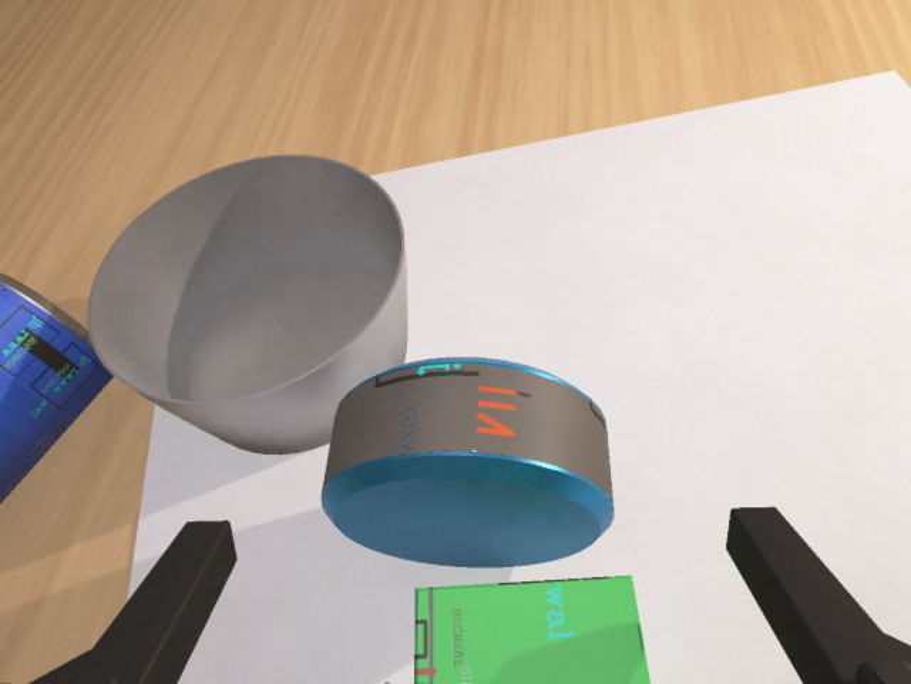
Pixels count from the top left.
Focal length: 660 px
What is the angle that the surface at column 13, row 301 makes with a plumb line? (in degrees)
63°
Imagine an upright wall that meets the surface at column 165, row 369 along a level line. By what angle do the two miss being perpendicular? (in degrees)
79°
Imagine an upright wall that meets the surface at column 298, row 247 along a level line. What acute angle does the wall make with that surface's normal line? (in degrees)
79°
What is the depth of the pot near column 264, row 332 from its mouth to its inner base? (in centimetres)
5.6 cm
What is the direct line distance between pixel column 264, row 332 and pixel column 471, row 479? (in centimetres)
16.4 cm
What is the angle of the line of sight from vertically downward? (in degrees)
35°
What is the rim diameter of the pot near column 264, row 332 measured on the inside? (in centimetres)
11.5 cm
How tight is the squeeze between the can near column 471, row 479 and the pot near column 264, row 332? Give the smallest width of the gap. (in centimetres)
1.5 cm
